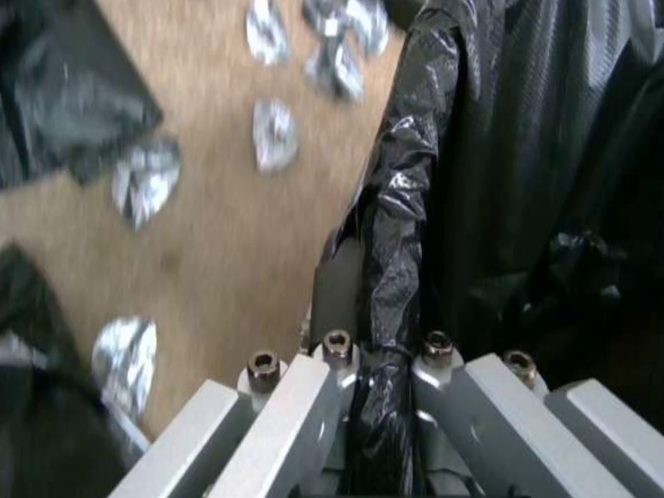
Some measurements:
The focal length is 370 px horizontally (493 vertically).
the surface at (62,259) vs the surface at (280,203) farther: the surface at (280,203)
the surface at (350,74)–the surface at (296,293) distance: 21.0cm
depth of the surface at (57,393): 23.9cm
